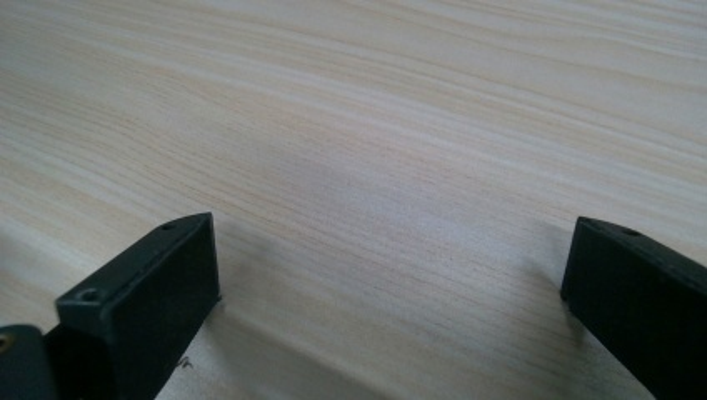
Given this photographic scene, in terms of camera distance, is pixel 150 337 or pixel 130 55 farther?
pixel 130 55

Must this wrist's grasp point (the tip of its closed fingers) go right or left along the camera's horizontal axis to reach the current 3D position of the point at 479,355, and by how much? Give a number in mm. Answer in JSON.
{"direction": "right", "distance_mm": 24}

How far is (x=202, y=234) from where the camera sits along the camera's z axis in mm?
76

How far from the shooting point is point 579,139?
121mm

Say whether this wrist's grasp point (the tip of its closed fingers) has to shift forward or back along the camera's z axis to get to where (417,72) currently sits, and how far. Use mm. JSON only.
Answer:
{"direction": "forward", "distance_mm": 22}

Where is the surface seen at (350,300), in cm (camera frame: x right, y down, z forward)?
(0.0, 2.7, 9.9)

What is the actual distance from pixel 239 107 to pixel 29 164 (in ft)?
0.23

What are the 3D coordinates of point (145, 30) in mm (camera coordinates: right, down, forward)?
(-84, -69, 146)

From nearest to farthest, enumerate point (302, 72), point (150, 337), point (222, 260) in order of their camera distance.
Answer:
point (150, 337) < point (222, 260) < point (302, 72)

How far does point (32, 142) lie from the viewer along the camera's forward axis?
0.400 feet

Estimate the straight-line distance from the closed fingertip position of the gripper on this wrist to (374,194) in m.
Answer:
0.01

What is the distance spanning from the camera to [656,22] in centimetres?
14.4

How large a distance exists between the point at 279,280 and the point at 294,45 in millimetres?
92

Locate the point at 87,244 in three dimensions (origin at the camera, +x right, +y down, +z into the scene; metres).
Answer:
(-0.078, 0.013, 0.106)

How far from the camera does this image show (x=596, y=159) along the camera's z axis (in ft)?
0.39

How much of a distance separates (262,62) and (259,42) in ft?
0.04

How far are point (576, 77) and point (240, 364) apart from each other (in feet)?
0.48

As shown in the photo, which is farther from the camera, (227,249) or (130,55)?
(130,55)

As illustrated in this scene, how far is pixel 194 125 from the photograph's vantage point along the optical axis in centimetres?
12.4

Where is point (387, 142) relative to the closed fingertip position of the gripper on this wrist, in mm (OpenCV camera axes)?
(3, -28, 8)

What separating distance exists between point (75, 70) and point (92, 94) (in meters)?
0.01

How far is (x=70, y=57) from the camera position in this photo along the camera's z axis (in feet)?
0.46

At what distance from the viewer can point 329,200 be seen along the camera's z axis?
4.41 inches

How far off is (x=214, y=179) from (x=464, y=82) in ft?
0.31

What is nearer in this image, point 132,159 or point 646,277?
point 646,277

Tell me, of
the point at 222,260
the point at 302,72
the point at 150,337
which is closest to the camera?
the point at 150,337

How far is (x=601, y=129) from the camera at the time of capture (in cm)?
12.2
